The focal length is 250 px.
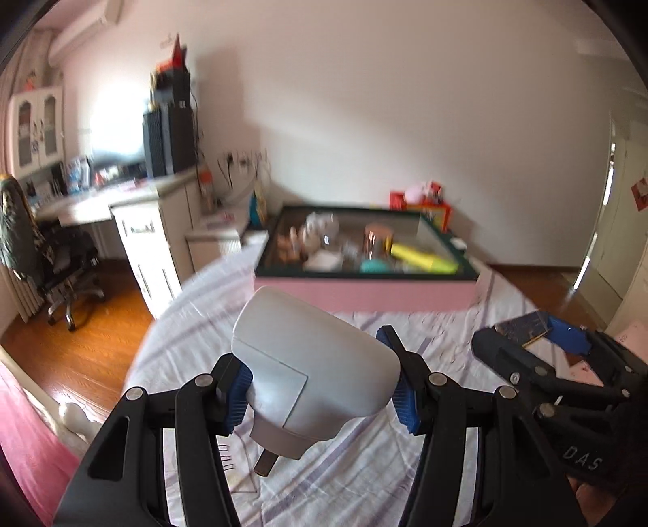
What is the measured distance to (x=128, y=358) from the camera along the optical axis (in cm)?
93.7

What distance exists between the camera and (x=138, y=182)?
0.973m

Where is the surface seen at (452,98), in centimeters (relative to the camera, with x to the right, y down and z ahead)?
(81.3, -101.9, 109.0)

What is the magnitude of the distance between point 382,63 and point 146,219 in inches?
56.85

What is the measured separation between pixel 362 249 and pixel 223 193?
1.232 meters

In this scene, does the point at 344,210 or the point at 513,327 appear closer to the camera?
the point at 513,327

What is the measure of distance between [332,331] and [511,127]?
197.7 centimetres

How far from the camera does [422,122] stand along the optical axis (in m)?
1.183

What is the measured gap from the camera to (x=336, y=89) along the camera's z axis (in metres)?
1.099

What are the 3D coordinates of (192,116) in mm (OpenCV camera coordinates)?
(-695, -834, 1074)

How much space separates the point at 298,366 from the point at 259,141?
1406 millimetres

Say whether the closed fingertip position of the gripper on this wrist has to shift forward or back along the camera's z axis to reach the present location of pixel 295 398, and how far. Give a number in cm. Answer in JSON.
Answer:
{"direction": "back", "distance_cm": 6.3}

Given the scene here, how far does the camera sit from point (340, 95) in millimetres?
1116

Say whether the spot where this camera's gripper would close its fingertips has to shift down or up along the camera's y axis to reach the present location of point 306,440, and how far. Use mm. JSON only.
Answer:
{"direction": "down", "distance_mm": 29}

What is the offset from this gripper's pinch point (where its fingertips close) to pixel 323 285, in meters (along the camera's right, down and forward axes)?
(0.006, -0.015, 0.143)

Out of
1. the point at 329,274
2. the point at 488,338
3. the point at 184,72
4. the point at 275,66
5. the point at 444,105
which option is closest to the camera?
the point at 488,338

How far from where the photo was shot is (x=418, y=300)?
0.934 feet

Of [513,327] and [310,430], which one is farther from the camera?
[513,327]

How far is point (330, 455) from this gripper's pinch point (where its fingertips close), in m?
0.109

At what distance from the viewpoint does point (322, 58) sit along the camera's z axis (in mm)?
1000

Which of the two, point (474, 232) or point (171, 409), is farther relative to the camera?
point (474, 232)

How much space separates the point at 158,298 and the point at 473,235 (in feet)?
6.740

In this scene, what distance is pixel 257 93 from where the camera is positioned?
108.8 centimetres

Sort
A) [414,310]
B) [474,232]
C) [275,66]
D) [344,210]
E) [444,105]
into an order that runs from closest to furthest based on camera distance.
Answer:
[414,310]
[344,210]
[275,66]
[444,105]
[474,232]

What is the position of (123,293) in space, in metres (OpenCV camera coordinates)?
(-1.352, 0.183, 1.338)

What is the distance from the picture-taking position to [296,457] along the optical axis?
3.13 inches

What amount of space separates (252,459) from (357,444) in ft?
0.268
